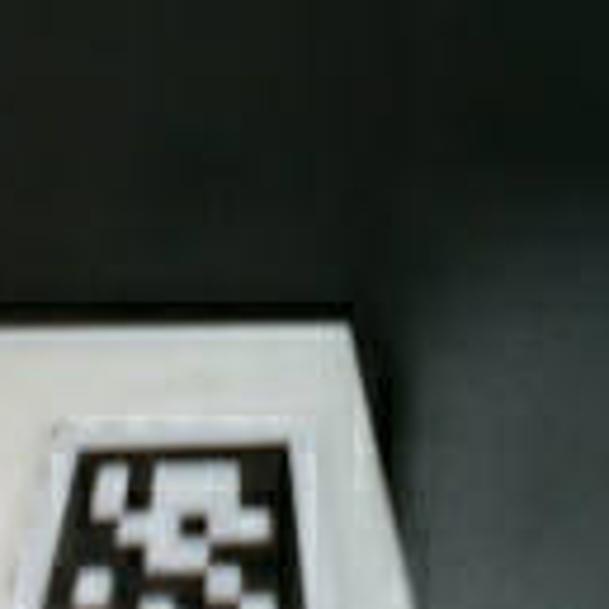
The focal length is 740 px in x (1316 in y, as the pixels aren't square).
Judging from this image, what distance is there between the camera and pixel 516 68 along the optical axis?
0.281ft

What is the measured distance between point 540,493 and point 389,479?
19 mm

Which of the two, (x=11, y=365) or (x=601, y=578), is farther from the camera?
(x=601, y=578)

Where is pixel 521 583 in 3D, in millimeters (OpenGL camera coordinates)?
(28, -21, -100)

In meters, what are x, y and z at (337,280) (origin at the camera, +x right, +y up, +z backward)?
(0.004, 0.002, -0.090)

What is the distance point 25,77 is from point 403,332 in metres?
0.047

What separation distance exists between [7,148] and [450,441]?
0.188 ft

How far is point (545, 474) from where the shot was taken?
0.097 meters

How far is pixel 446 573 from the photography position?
0.326 ft

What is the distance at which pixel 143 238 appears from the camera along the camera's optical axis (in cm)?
8.7

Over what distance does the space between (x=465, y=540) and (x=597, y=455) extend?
1.7 centimetres

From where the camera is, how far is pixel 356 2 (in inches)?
3.26

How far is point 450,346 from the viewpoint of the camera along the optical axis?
0.303 ft

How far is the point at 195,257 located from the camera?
0.088 m

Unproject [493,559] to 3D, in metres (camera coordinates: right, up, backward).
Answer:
(0.024, -0.019, -0.099)

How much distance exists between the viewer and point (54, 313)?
8.8 centimetres

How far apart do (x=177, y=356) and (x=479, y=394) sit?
3.8 cm

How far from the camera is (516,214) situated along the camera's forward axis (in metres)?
0.089
